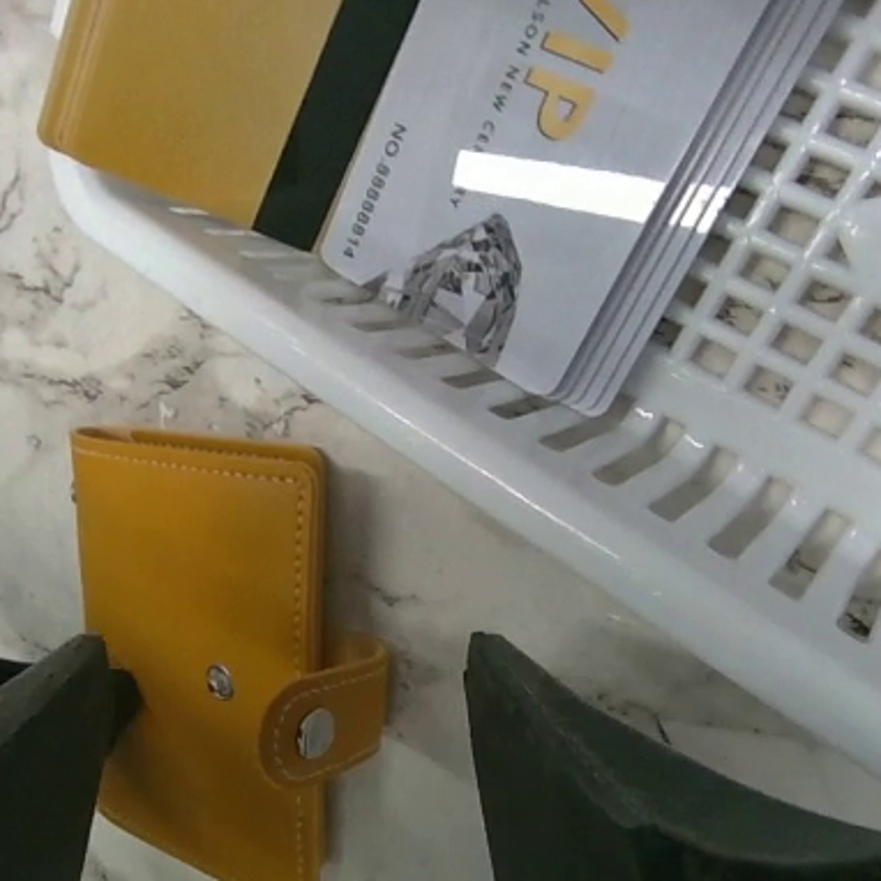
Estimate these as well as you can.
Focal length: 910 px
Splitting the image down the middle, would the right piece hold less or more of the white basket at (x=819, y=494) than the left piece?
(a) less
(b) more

(b)

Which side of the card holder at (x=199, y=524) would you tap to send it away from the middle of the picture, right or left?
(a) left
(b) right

(b)

